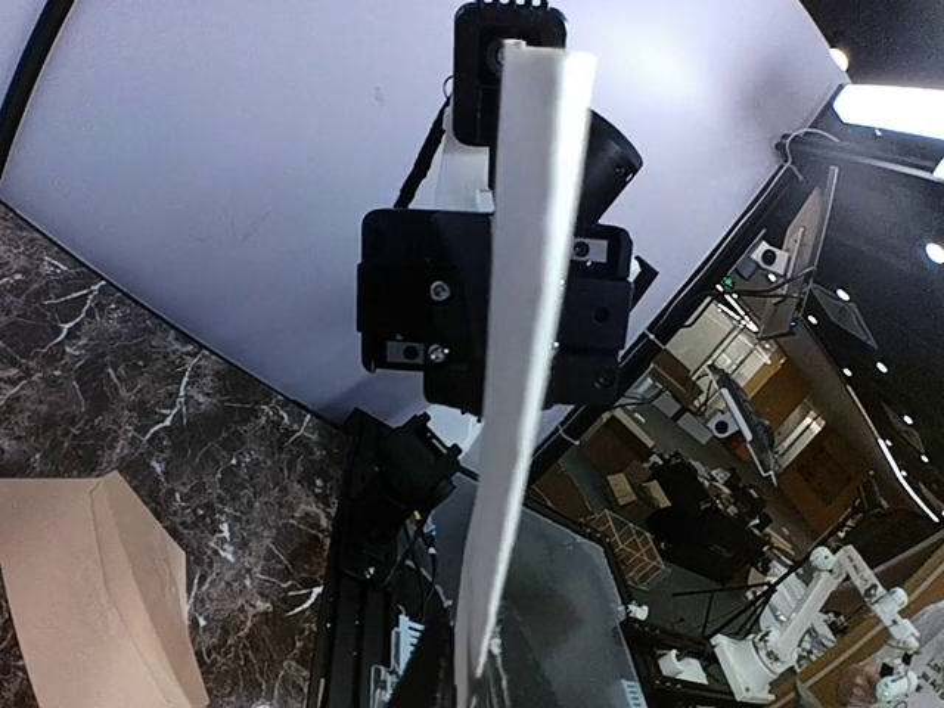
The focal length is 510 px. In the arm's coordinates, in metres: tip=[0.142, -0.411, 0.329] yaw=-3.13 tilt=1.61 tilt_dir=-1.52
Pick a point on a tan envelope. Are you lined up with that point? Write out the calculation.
Tan envelope: pixel (87, 589)
Where the gripper would land if it went straight down: below the picture
Offset right in the picture ≈ -0.122 m
Offset up in the picture ≈ 0.130 m
Picture right, in the arm's axes = (cos(yaw), sin(yaw)) = (cos(-3.13), sin(-3.13)) = (-1.000, -0.012)
Picture up, in the arm's axes = (-sin(yaw), cos(yaw)) = (0.012, -1.000)
Move = offset right · picture right + offset up · picture up = -0.122 · (-1.000, -0.012) + 0.130 · (0.012, -1.000) = (0.124, -0.129) m
Goal = tip + move = (0.142, -0.411) + (0.124, -0.129) = (0.266, -0.540) m
Length of the move = √(0.124² + (-0.129)²) = 0.179 m
Lined up (within 0.02 m)? 0.179 ≥ 0.02, so no
